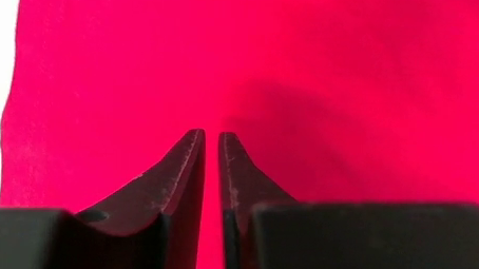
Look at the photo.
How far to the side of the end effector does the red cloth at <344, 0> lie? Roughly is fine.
right by 5 centimeters

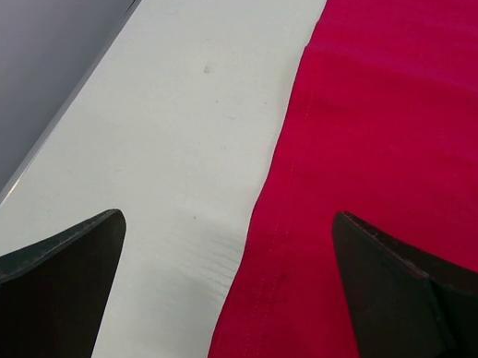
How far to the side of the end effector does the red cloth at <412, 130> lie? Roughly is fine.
right by 11 centimeters

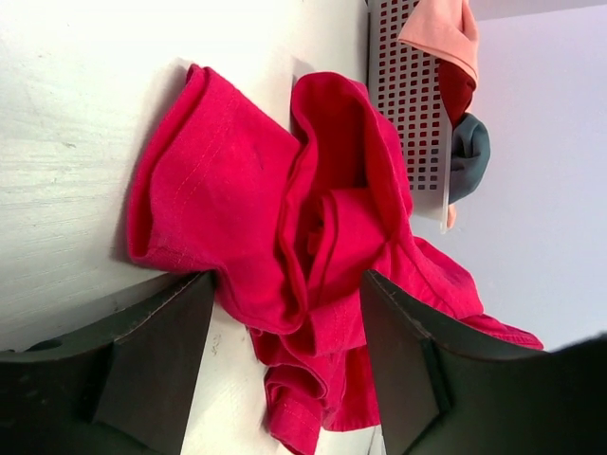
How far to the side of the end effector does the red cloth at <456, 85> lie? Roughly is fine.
right by 17 centimeters

